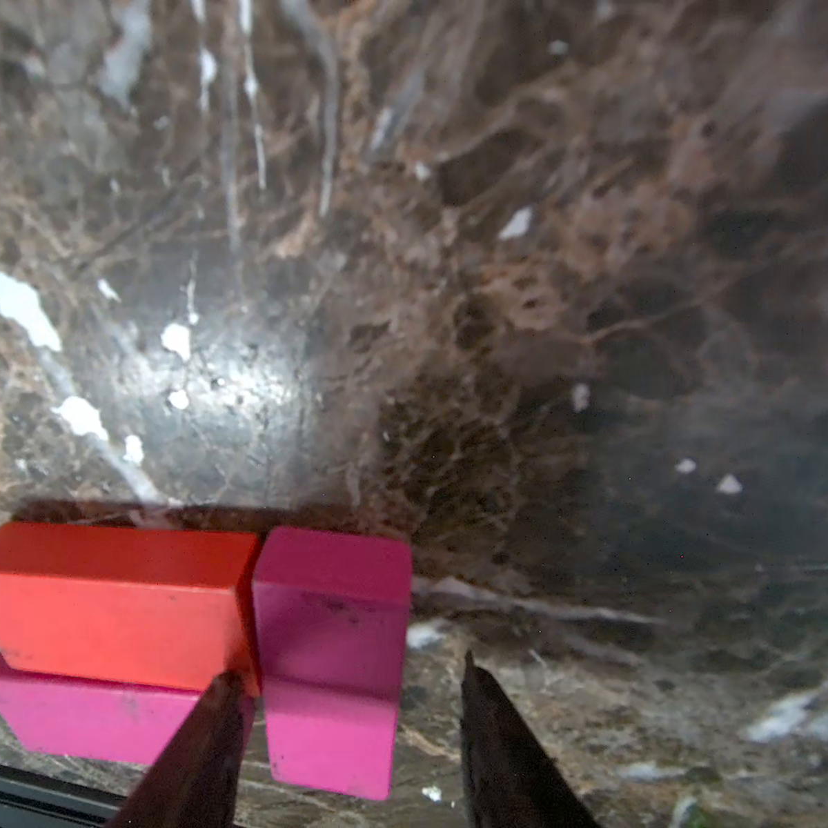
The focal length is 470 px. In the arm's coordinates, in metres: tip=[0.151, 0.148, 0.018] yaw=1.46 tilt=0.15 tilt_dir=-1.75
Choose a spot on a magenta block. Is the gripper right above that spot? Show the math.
Magenta block: pixel (328, 630)
Spot straight below the gripper: (351, 690)
Gap right in the image: about -0.003 m
Gap up in the image: about 0.020 m
Image right, in the arm's axes = (cos(yaw), sin(yaw)) = (cos(1.46), sin(1.46)) = (0.111, 0.994)
Image up, in the arm's axes = (-sin(yaw), cos(yaw)) = (-0.994, 0.111)
Move = gap right * image right + gap up * image up = -0.003 * (0.111, 0.994) + 0.020 * (-0.994, 0.111) = (-0.020, -0.001) m
New position = tip + move = (0.151, 0.148) + (-0.020, -0.001) = (0.131, 0.147) m
Distance to move = sqrt((-0.020)^2 + (-0.001)^2) = 0.02002 m
Lined up (within 0.02 m)? 0.02002 >= 0.02, so no
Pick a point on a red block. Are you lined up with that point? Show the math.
Red block: pixel (115, 602)
Spot straight below the gripper: (351, 690)
Gap right in the image: about -0.045 m
Gap up in the image: about 0.019 m
Image right, in the arm's axes = (cos(yaw), sin(yaw)) = (cos(1.46), sin(1.46)) = (0.111, 0.994)
Image up, in the arm's axes = (-sin(yaw), cos(yaw)) = (-0.994, 0.111)
Move = gap right * image right + gap up * image up = -0.045 * (0.111, 0.994) + 0.019 * (-0.994, 0.111) = (-0.024, -0.043) m
New position = tip + move = (0.151, 0.148) + (-0.024, -0.043) = (0.127, 0.105) m
Distance to move = sqrt((-0.024)^2 + (-0.043)^2) = 0.049 m
Lined up (within 0.02 m)? 0.049 >= 0.02, so no
